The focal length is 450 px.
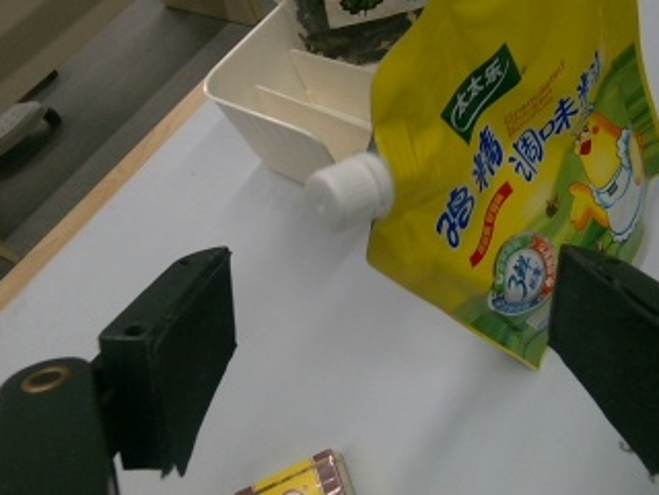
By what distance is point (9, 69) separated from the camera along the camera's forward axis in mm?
1179

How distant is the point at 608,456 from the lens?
0.222 meters

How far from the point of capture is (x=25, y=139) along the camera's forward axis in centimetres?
170.2

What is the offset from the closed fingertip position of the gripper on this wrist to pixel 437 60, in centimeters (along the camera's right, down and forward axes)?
(2.1, -6.7, 2.9)

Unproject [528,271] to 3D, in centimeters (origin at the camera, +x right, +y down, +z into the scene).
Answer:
(9.1, 1.1, 20.0)

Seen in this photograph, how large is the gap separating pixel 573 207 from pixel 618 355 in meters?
0.152

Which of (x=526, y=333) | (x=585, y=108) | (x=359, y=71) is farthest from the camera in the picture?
(x=359, y=71)

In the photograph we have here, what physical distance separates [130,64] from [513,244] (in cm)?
193.2

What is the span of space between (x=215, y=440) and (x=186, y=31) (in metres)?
1.854

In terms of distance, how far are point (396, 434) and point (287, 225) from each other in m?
0.176

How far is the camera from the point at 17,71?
119.6 centimetres

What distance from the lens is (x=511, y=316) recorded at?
21.0 centimetres

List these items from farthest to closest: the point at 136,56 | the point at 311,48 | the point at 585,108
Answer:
the point at 136,56 > the point at 311,48 > the point at 585,108

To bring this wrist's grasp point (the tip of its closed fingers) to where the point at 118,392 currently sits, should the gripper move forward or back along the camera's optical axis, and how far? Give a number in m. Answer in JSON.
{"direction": "back", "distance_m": 0.046}

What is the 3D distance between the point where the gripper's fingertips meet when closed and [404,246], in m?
0.047

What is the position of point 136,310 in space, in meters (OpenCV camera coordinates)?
(-0.031, 0.010, 0.073)

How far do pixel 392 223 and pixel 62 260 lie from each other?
0.372 metres

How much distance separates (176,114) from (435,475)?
44.8cm

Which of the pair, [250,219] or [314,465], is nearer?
[314,465]

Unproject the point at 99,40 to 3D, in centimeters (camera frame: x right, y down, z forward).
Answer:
(-98.4, -89.0, 194.1)

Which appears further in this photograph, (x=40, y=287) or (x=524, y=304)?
(x=40, y=287)

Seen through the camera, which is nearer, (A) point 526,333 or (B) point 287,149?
(A) point 526,333

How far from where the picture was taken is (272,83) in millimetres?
376

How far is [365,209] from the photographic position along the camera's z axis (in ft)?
0.433

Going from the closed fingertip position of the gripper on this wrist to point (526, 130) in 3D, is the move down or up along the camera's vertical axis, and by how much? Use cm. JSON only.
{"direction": "up", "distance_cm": 5.6}

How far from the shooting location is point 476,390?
0.256 metres

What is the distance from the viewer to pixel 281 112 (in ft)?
1.172
